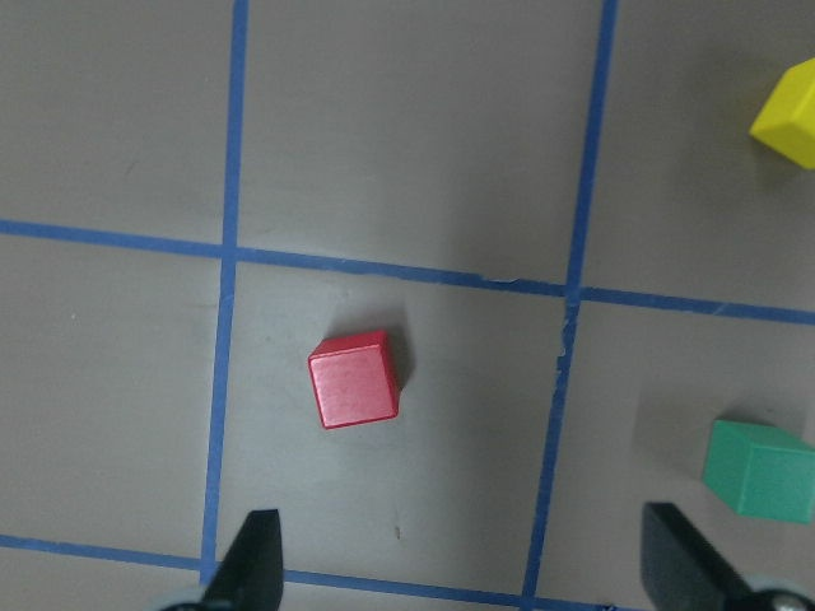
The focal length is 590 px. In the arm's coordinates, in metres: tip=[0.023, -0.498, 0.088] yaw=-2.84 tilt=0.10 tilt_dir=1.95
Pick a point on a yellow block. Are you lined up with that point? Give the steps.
Yellow block: at (785, 121)
Going straight down, the gripper lands at: (427, 314)
Error right in the picture ≈ 0.216 m
Error up in the picture ≈ 0.119 m
Picture right, in the arm's axes = (cos(yaw), sin(yaw)) = (cos(-2.84), sin(-2.84)) = (-0.955, -0.297)
Picture up, in the arm's axes = (-sin(yaw), cos(yaw)) = (0.297, -0.955)
Move = error right × picture right + error up × picture up = 0.216 × (-0.955, -0.297) + 0.119 × (0.297, -0.955) = (-0.171, -0.178) m
New position = tip + move = (0.023, -0.498) + (-0.171, -0.178) = (-0.148, -0.676) m
Length of the move = √((-0.171)² + (-0.178)²) = 0.247 m
Lined up (within 0.02 m)? 0.247 ≥ 0.02, so no
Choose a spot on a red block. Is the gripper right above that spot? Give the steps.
Red block: at (352, 369)
Going straight down, the gripper lands at: (427, 314)
Error right in the picture ≈ -0.048 m
Error up in the picture ≈ -0.024 m
Picture right, in the arm's axes = (cos(yaw), sin(yaw)) = (cos(-2.84), sin(-2.84)) = (-0.955, -0.297)
Picture up, in the arm's axes = (-sin(yaw), cos(yaw)) = (0.297, -0.955)
Move = error right × picture right + error up × picture up = -0.048 × (-0.955, -0.297) + (-0.024) × (0.297, -0.955) = (0.039, 0.037) m
New position = tip + move = (0.023, -0.498) + (0.039, 0.037) = (0.062, -0.461) m
Length of the move = √(0.039² + 0.037²) = 0.054 m
Lined up (within 0.02 m)? 0.054 ≥ 0.02, so no
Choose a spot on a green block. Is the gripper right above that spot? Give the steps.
Green block: at (759, 470)
Going straight down, the gripper lands at: (427, 314)
Error right in the picture ≈ 0.204 m
Error up in the picture ≈ -0.092 m
Picture right, in the arm's axes = (cos(yaw), sin(yaw)) = (cos(-2.84), sin(-2.84)) = (-0.955, -0.297)
Picture up, in the arm's axes = (-sin(yaw), cos(yaw)) = (0.297, -0.955)
Move = error right × picture right + error up × picture up = 0.204 × (-0.955, -0.297) + (-0.092) × (0.297, -0.955) = (-0.222, 0.027) m
New position = tip + move = (0.023, -0.498) + (-0.222, 0.027) = (-0.199, -0.471) m
Length of the move = √((-0.222)² + 0.027²) = 0.224 m
Lined up (within 0.02 m)? 0.224 ≥ 0.02, so no
